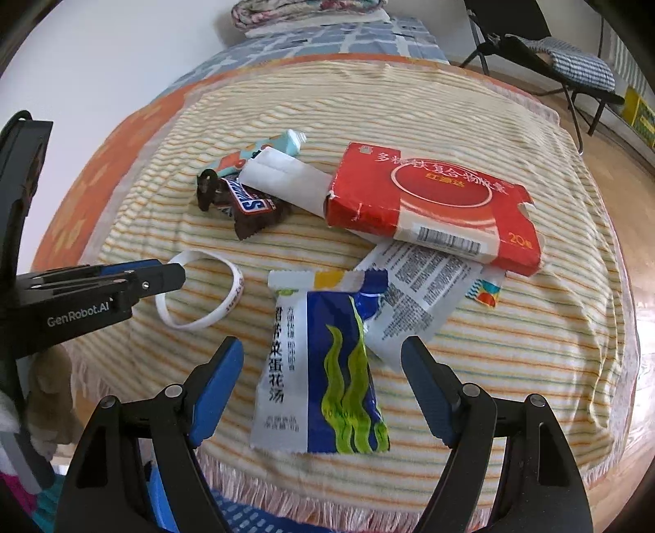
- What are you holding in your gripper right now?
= The gripper isn't holding anything.
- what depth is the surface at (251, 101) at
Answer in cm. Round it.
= 27
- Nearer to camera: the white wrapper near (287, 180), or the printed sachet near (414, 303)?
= printed sachet
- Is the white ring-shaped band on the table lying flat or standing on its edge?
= The white band is lying flat on the cloth.
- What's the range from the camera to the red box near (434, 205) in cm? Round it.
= 12
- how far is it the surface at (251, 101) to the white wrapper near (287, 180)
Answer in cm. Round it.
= 20
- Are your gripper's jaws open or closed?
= They are open.
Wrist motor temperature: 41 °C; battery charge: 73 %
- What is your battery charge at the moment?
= My battery charge is 73 %.
